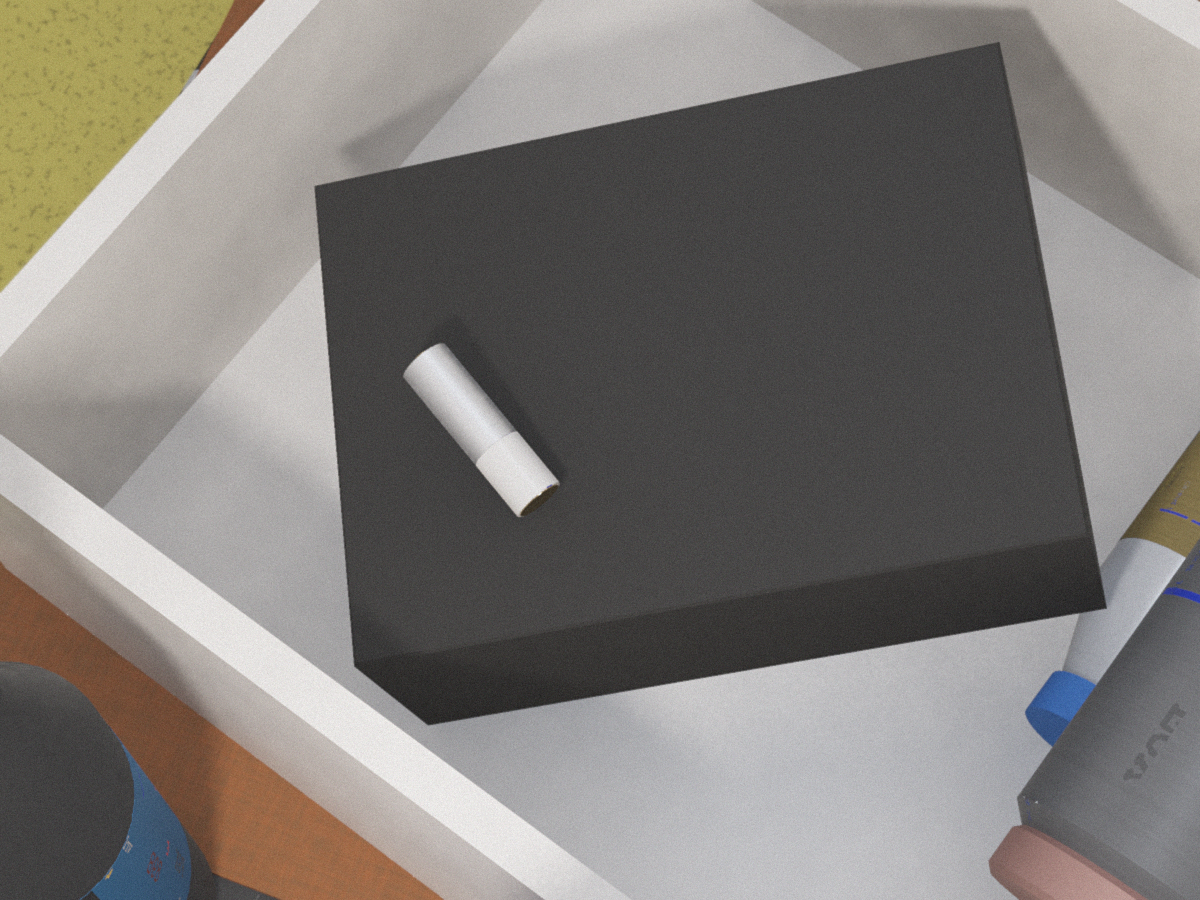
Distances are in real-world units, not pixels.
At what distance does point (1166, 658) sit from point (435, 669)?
0.195 meters

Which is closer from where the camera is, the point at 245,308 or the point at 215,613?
the point at 215,613

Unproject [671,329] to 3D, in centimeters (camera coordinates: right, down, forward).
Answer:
(1.9, -3.3, 75.2)

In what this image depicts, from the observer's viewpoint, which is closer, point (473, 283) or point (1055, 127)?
point (473, 283)

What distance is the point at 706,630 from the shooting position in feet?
2.453

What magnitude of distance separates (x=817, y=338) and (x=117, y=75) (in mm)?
1197

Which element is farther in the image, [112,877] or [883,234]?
[883,234]

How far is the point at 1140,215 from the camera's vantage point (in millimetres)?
840

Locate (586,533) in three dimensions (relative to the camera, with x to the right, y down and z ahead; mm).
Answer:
(-4, 22, 739)

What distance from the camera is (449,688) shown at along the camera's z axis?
0.773 meters

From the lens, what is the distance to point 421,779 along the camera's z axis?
0.680 m

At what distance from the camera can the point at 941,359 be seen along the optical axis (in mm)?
731

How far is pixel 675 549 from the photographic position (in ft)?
2.400

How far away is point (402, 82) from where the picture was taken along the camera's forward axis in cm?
84.2

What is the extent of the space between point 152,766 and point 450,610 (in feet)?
0.406

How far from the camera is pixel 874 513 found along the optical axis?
0.722m

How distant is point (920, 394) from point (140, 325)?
0.731 ft
